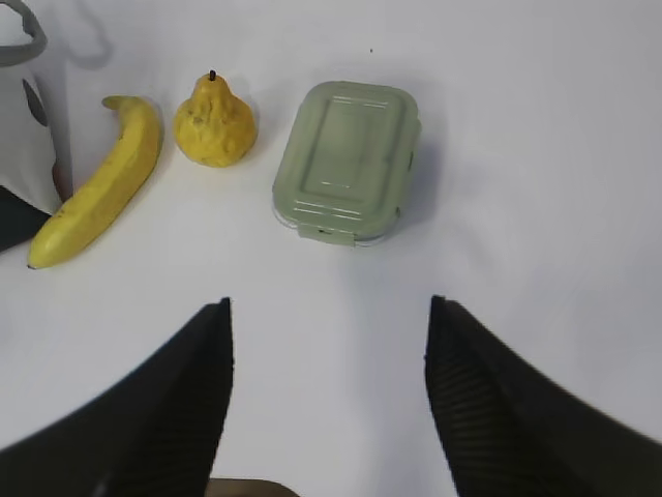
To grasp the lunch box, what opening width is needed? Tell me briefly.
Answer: I'd say 107 millimeters.
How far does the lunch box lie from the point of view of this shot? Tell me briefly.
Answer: 407 millimeters from the camera.
